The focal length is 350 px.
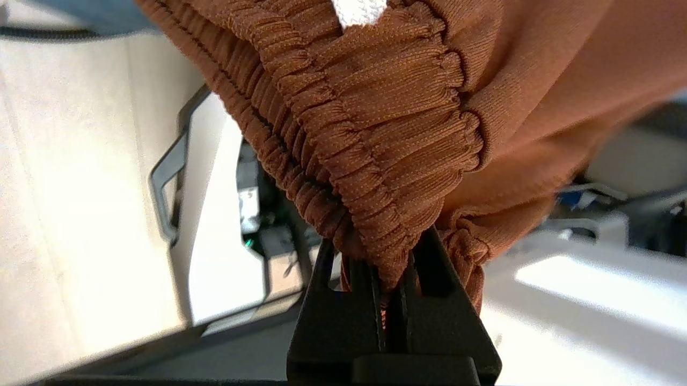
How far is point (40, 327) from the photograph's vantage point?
87.1 cm

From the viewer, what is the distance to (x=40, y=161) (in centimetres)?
72.3

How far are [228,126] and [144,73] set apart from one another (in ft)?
1.008

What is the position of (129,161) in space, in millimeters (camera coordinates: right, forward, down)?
(-484, 799, -89)

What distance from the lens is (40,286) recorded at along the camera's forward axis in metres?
0.831

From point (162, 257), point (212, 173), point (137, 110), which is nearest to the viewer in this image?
point (212, 173)

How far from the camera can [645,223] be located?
371 millimetres

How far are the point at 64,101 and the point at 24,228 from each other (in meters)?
0.304

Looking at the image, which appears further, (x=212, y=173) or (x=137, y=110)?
(x=137, y=110)

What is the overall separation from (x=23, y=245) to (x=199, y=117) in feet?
1.845

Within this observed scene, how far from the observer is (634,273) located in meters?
0.242

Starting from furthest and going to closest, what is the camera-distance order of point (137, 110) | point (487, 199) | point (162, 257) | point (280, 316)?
point (162, 257), point (137, 110), point (280, 316), point (487, 199)

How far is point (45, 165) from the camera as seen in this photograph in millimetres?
730

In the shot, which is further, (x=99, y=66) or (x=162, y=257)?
(x=162, y=257)

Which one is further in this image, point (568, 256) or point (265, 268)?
point (265, 268)

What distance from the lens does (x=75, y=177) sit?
2.506ft

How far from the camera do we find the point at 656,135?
1.071 meters

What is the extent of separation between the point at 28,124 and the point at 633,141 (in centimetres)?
164.4

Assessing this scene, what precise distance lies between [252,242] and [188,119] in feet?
0.929

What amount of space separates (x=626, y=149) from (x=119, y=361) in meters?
1.453

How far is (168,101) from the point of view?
0.782 metres

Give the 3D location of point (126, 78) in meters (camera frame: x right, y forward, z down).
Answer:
(-0.448, 0.728, -0.257)

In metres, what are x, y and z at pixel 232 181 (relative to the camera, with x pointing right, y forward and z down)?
(-0.197, 0.638, -0.034)
